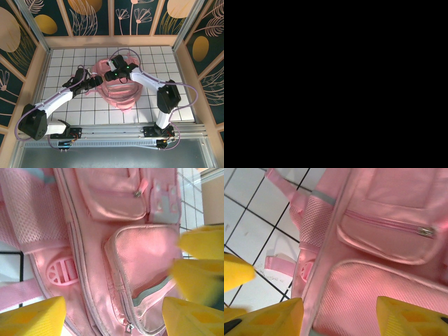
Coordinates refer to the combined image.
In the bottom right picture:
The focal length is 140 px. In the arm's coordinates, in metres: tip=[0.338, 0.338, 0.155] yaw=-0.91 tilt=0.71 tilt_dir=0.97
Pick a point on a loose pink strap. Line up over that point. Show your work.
Loose pink strap: pixel (280, 264)
Going straight down, the gripper lands at: (352, 295)
Error right in the picture ≈ -0.155 m
Error up in the picture ≈ 0.051 m
Picture right, in the arm's axes = (cos(yaw), sin(yaw)) = (cos(-0.91), sin(-0.91)) = (0.614, -0.790)
Picture up, in the arm's axes = (-sin(yaw), cos(yaw)) = (0.790, 0.614)
Move = error right × picture right + error up × picture up = -0.155 × (0.614, -0.790) + 0.051 × (0.790, 0.614) = (-0.055, 0.154) m
Goal = tip + move = (0.338, 0.338) + (-0.055, 0.154) = (0.283, 0.492) m
Length of the move = √((-0.055)² + 0.154²) = 0.164 m
Lined up to begin with (within 0.02 m)? 0.164 ≥ 0.02, so no
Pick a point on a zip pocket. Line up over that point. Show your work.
Zip pocket: pixel (389, 227)
Going straight down, the gripper lands at: (352, 295)
Error right in the picture ≈ 0.044 m
Error up in the picture ≈ 0.075 m
Picture right, in the arm's axes = (cos(yaw), sin(yaw)) = (cos(-0.91), sin(-0.91)) = (0.614, -0.790)
Picture up, in the arm's axes = (-sin(yaw), cos(yaw)) = (0.790, 0.614)
Move = error right × picture right + error up × picture up = 0.044 × (0.614, -0.790) + 0.075 × (0.790, 0.614) = (0.086, 0.011) m
Goal = tip + move = (0.338, 0.338) + (0.086, 0.011) = (0.424, 0.349) m
Length of the move = √(0.086² + 0.011²) = 0.087 m
Lined up to begin with (within 0.02 m)? 0.087 ≥ 0.02, so no
